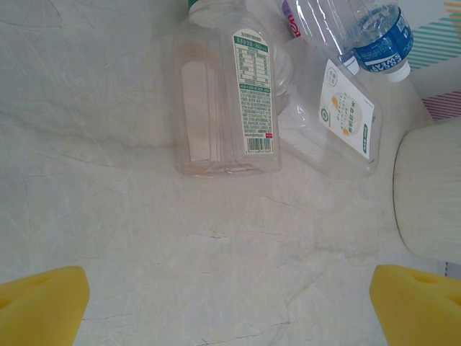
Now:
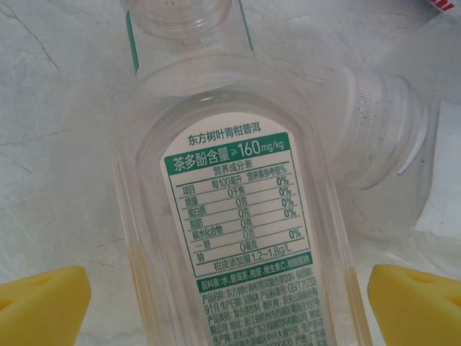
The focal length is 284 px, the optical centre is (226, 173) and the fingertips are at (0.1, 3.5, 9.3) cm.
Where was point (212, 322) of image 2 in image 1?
[242, 99]
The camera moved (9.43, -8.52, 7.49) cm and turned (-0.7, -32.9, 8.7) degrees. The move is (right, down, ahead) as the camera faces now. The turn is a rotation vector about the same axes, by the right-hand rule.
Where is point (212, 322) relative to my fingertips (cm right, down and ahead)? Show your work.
In image 1: (242, 99)
Lens distortion: small
Without the rotation = (242, 99) rotated by (0.7, 32.9, -8.7) degrees = (417, 62)
Shift in y = 62 − 322 = -260 px
Pixels from centre = 62 − 173 = -111 px
Depth = (focal length × move down − pixels from centre × move ahead) ÷ shift = (284 × (-8.52) − (-111) × 7.49) ÷ (-260) = (-2419.68 − (-831.39)) ÷ (-260) = -1588.29 ÷ (-260) = 6.1 cm
Right of the camera = (x − centre x) × depth ÷ focal length = (212 − 226) × 6.1 ÷ 284 = -0.3 cm
Down from the camera = (y − centre y) × depth ÷ focal length = (322 − 173) × 6.1 ÷ 284 = 3.2 cm
From the fingertips = (right, down, depth) − fingertips = (-0.3, 3.2, 6.1) − (0.1, 3.5, 9.3) = (-0.4, -0.3, -3.2) cm
Between the fingers? maybe
